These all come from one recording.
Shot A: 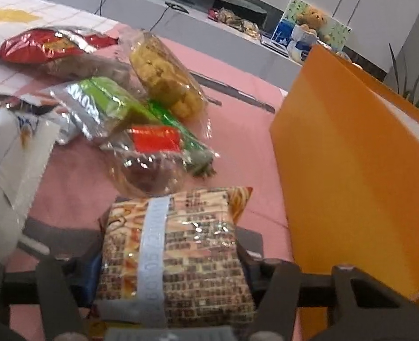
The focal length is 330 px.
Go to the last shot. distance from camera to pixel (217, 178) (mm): 263
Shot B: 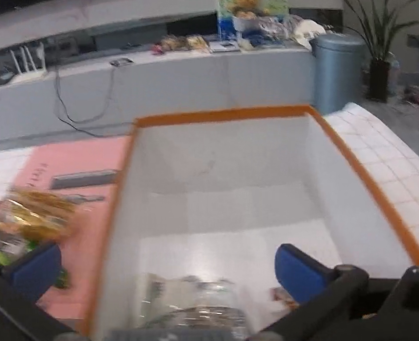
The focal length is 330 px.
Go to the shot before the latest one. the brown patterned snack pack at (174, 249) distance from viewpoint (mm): 98
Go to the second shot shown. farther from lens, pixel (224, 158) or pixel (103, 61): pixel (103, 61)
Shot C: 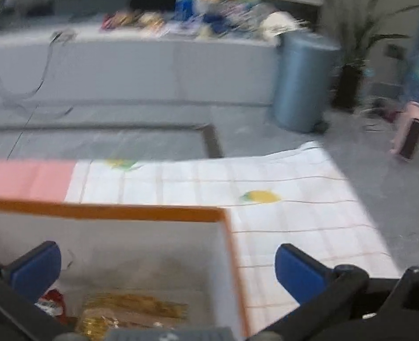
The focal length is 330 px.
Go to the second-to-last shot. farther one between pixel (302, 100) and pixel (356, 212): pixel (302, 100)
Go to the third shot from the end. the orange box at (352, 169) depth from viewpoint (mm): 195
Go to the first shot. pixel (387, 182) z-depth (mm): 159
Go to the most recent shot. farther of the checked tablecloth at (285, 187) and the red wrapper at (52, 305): checked tablecloth
